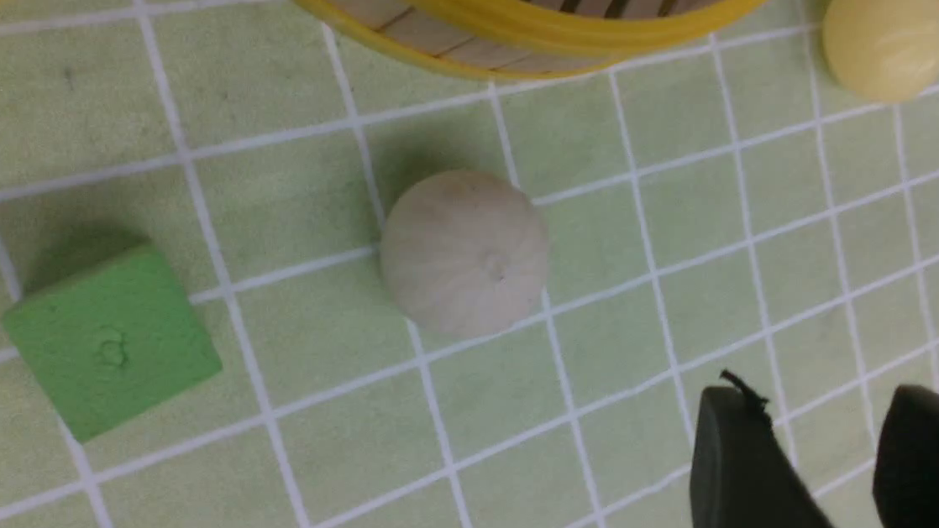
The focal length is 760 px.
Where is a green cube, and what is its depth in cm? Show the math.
Position in the image: (111, 338)
Opposite edges: (76, 275), (146, 408)
Span in pixels = sqrt((146 - 76)^2 + (408 - 275)^2) = 150 px
Actual span: about 3.4 cm
Distance = focal length * actual span / span in pixels = 760 * 3.4 / 150 = 17.2 cm
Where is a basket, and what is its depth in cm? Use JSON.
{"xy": [514, 11], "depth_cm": 17.8}
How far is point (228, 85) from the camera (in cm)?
21.0
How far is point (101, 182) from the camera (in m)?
0.198
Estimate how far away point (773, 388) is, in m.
0.308
